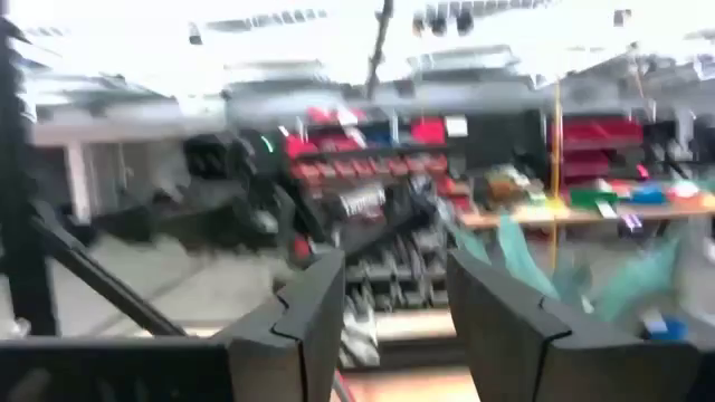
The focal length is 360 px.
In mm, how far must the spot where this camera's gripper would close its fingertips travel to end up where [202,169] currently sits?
290

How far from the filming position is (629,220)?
1.969m

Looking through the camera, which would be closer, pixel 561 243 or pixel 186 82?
pixel 561 243

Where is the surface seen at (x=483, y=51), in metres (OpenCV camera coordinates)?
(1.554, -1.887, 4.494)

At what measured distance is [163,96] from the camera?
4.882 meters

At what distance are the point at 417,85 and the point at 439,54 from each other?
1.502 ft

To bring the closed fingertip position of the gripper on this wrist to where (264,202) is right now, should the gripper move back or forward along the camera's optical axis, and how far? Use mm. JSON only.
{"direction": "forward", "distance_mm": 211}

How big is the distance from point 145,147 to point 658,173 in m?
5.911

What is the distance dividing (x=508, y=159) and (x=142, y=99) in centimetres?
480.3

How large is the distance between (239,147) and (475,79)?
4815mm

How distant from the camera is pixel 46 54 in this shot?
385.3cm

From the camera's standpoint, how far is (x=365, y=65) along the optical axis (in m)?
4.500

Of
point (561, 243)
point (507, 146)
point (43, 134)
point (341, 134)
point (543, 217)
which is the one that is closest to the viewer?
point (543, 217)

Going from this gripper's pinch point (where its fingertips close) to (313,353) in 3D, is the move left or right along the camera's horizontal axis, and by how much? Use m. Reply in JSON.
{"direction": "left", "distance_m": 0.019}

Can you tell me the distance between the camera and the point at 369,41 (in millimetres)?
4101

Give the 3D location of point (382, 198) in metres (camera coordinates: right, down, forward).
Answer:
(0.040, -0.008, 0.614)

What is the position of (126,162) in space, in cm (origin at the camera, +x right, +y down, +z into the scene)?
(-314.6, -54.7, 485.8)

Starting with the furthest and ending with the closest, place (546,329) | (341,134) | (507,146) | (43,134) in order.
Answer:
(43,134) → (507,146) → (341,134) → (546,329)

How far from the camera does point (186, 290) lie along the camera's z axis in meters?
3.480

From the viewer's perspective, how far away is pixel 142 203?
0.320m

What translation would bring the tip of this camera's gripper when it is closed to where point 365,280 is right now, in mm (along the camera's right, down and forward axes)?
(30, 438, 2010)

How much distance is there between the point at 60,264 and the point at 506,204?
2367 millimetres

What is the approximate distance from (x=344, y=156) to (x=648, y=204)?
174.6 centimetres

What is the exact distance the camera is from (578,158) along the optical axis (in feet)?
13.330

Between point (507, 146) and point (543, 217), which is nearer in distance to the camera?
point (543, 217)

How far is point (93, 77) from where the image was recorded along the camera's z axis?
439.5 centimetres
